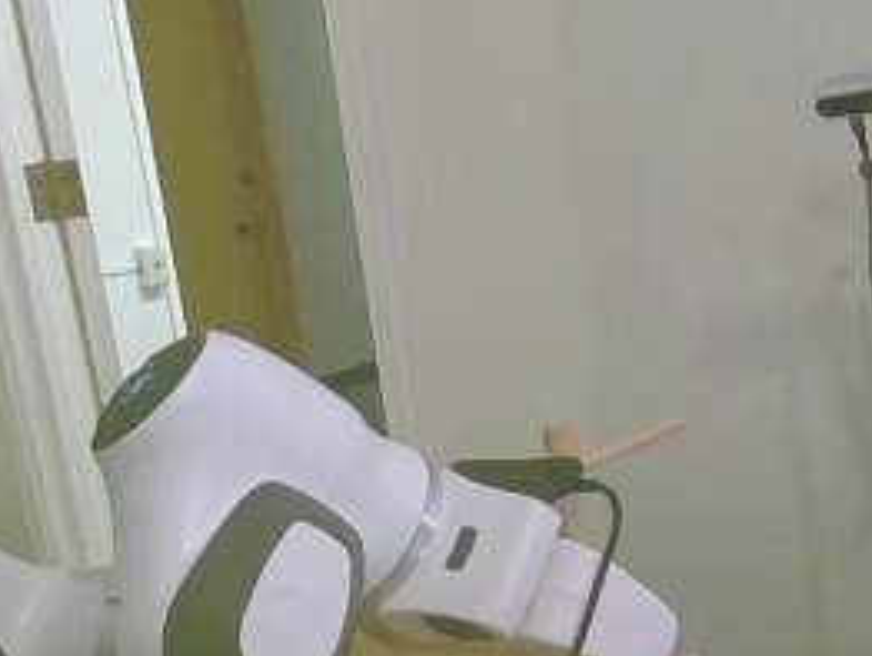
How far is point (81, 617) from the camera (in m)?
0.560
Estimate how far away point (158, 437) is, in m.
0.528
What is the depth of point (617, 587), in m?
0.585
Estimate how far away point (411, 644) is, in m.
0.618
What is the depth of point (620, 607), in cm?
58.4
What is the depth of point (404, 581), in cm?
58.9
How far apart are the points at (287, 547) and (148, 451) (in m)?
0.070
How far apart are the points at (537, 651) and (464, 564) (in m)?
0.073
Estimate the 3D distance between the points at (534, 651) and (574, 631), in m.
0.060
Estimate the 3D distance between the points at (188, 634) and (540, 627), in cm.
15.8
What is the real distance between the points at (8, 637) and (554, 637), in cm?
23.8
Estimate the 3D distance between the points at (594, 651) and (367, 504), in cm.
11.9
